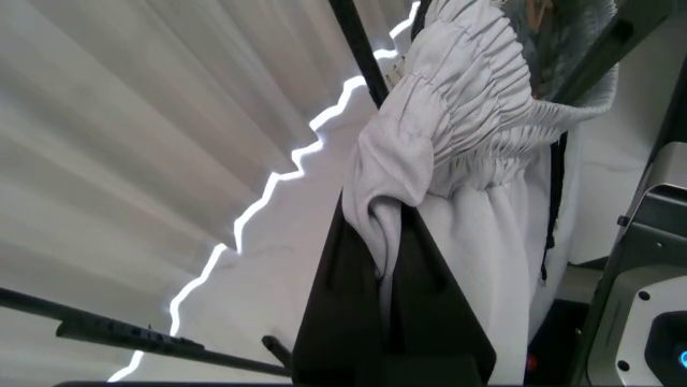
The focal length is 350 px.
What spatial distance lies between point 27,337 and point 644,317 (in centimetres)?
147.7

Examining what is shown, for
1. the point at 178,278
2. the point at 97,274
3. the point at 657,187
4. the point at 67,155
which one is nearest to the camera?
the point at 657,187

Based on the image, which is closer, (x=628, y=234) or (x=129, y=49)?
(x=628, y=234)

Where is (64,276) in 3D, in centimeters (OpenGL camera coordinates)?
(-86.4, -25.4, -107.6)

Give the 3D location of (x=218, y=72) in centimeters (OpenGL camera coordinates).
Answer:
(-41.9, 41.8, -118.3)

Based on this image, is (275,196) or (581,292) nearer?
(581,292)

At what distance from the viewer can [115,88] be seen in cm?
98.9

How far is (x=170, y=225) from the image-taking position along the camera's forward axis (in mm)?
1289

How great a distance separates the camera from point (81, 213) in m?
1.05

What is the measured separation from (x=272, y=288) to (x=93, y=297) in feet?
1.92

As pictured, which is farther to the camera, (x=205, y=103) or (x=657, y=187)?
(x=205, y=103)

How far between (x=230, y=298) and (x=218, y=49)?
35.53 inches

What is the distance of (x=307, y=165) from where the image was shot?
1.57m

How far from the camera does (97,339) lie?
533 millimetres

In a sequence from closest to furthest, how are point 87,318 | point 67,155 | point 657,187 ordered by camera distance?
point 657,187, point 87,318, point 67,155

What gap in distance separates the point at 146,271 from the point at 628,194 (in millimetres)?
1589

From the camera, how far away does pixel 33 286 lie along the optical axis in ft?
3.29

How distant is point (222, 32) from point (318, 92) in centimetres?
52.2

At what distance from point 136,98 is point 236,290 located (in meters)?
0.76

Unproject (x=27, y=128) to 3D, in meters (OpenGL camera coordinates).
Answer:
(-0.809, 0.172, -0.886)

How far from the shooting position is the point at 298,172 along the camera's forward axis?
1558 mm

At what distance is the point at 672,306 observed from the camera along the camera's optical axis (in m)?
0.27

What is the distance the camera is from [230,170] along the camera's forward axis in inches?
54.62
